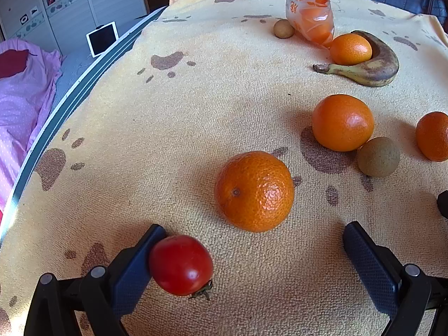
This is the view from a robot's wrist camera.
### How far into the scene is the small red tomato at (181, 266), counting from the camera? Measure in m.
approximately 0.08 m

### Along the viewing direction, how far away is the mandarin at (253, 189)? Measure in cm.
approximately 9 cm

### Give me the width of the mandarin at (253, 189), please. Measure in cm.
approximately 4 cm

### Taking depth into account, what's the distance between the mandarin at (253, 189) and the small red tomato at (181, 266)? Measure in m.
approximately 0.05 m

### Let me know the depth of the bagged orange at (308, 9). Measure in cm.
approximately 17 cm

